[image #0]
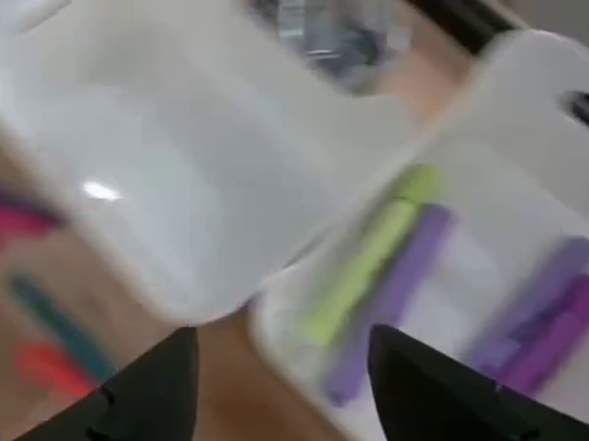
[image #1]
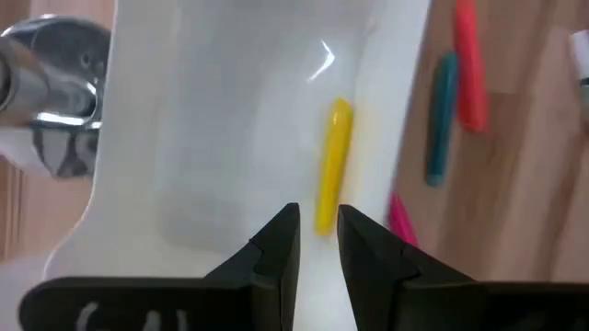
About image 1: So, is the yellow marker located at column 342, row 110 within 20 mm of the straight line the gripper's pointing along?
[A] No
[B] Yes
[A] No
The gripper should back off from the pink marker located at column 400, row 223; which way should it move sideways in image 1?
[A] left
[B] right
[A] left
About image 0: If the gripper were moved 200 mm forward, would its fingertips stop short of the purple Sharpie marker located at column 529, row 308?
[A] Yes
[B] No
[B] No
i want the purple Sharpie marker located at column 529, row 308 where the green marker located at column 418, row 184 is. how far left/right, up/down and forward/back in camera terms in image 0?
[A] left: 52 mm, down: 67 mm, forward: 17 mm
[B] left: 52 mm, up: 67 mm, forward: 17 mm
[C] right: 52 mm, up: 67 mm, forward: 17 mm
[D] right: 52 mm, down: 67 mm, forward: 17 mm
[B] left: 52 mm, up: 67 mm, forward: 17 mm
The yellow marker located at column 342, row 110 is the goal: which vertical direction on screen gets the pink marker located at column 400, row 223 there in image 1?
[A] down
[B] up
[B] up
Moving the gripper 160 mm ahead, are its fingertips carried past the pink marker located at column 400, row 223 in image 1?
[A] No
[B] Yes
[B] Yes
